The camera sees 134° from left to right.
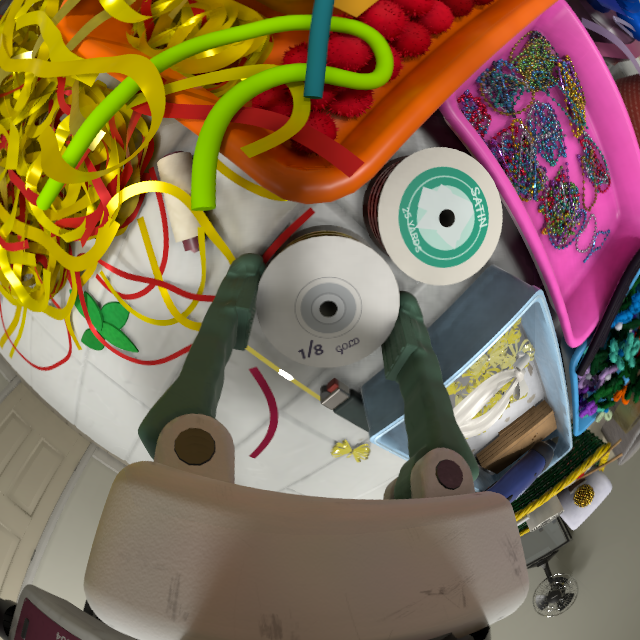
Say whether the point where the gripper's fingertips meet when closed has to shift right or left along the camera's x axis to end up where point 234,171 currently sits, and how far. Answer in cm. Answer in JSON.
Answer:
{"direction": "left", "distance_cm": 4.6}

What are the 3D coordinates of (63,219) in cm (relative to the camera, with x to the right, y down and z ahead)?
(-14.9, -5.8, 10.2)

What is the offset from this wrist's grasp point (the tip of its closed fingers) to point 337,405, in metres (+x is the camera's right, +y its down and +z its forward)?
(0.009, 0.069, 0.044)

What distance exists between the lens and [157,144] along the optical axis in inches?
4.35

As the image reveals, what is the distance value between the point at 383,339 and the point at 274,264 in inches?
2.36

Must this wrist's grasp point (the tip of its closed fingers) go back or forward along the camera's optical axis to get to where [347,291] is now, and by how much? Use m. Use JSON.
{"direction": "back", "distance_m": 0.021}

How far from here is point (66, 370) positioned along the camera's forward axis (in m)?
0.180

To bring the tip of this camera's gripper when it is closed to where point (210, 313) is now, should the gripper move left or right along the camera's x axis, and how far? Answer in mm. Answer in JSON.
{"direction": "left", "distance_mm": 40}

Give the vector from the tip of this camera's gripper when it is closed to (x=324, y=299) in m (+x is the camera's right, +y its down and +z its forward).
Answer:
(-0.001, 0.002, -0.020)

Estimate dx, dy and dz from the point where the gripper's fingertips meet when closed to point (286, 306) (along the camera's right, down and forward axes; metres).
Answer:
(-0.017, 0.005, -0.019)

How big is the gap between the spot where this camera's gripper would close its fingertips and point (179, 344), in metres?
0.106

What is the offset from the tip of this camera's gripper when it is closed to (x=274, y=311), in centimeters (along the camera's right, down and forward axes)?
(-2.2, 0.7, -1.8)

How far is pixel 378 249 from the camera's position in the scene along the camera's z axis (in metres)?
0.144

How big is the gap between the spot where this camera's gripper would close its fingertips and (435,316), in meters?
0.076

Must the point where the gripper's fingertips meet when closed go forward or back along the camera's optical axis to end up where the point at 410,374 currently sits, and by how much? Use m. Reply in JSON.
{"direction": "back", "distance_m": 0.033}

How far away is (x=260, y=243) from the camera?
0.140 meters

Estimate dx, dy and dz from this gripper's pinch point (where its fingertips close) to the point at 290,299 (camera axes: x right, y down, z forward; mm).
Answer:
(-15, 2, -20)

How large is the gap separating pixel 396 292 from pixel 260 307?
0.059m

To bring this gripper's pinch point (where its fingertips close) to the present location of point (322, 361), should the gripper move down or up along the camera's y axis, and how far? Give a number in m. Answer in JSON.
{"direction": "down", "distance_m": 0.030}

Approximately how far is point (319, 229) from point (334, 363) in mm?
67
